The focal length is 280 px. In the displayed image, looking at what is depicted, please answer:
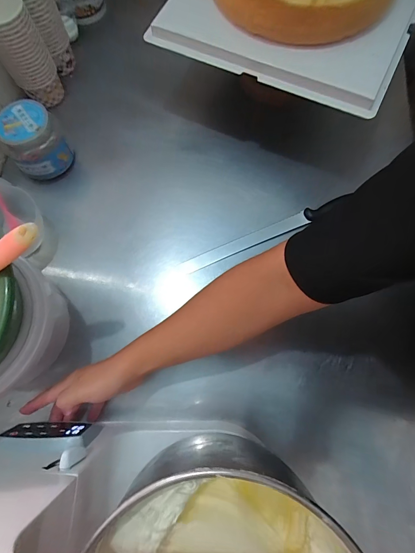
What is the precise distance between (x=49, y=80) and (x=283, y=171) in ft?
1.544

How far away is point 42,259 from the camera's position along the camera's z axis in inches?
19.11

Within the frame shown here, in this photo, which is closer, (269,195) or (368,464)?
(368,464)

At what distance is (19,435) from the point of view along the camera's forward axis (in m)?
0.330

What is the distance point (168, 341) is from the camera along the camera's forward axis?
13.16 inches

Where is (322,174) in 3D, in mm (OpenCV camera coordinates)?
(208, -186, 524)

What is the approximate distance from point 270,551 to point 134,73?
0.906 m

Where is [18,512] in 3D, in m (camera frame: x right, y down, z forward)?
(-0.146, 0.182, 0.211)

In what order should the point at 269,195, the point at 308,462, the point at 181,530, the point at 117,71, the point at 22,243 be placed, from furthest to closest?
the point at 117,71 → the point at 269,195 → the point at 308,462 → the point at 181,530 → the point at 22,243

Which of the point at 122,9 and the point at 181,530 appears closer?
the point at 181,530

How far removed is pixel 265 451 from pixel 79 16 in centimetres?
87.5

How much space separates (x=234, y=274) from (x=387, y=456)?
0.354m

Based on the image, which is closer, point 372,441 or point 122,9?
point 372,441

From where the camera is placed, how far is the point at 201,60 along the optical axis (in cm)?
42.6

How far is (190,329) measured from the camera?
13.05 inches

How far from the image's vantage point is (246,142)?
553mm

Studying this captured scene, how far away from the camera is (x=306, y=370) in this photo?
0.444m

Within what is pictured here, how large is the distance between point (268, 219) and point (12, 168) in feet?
1.625

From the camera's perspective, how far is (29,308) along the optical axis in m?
0.343

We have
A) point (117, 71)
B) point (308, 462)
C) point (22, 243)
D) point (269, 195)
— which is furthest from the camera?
point (117, 71)

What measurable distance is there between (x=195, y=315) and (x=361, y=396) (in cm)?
29.6

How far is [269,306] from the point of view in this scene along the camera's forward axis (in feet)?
1.014

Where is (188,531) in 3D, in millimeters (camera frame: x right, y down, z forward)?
(-18, 233, 261)
